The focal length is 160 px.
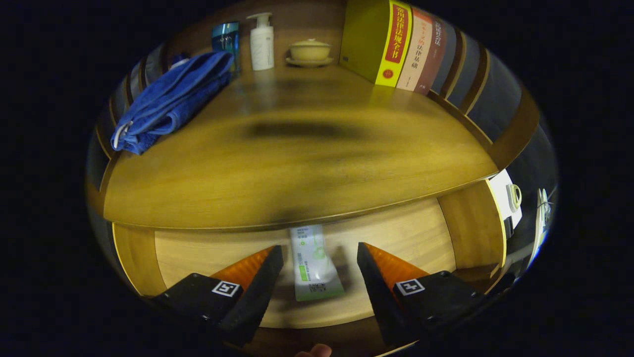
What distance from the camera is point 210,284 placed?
0.053 m

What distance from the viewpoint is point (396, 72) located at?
0.550ft

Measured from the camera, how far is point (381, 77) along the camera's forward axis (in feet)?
0.603

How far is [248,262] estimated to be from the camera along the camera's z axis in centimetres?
9.8

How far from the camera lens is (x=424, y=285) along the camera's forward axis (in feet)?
0.177

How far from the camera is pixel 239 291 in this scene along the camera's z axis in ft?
0.188

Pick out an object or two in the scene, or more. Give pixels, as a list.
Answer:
- small blue box (226, 40)
- blue towel (171, 101)
- lid (310, 43)
- drawer (198, 253)
- white pump bottle (261, 41)
- countertop (297, 163)

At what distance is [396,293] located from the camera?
58 mm
